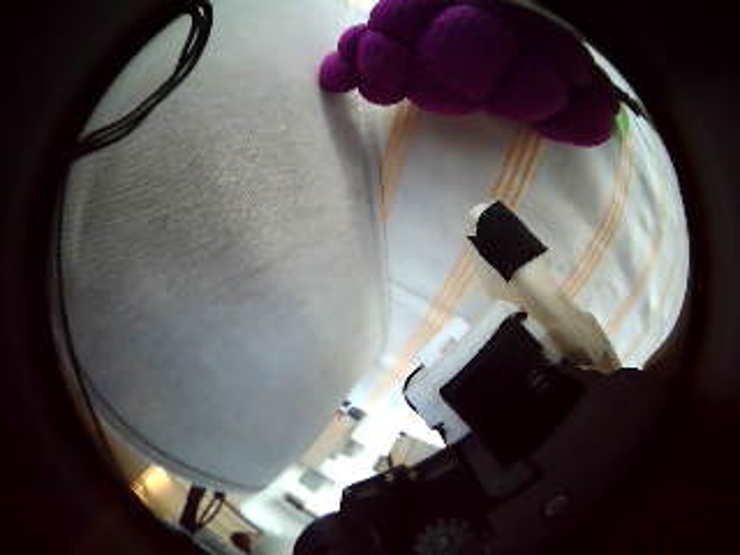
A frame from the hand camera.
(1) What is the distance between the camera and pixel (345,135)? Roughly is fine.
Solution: About 7 centimetres
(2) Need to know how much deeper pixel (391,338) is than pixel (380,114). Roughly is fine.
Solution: About 8 centimetres
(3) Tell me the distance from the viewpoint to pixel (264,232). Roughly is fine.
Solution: About 5 centimetres
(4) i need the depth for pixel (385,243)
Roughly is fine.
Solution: About 12 centimetres
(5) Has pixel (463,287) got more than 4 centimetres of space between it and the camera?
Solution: Yes
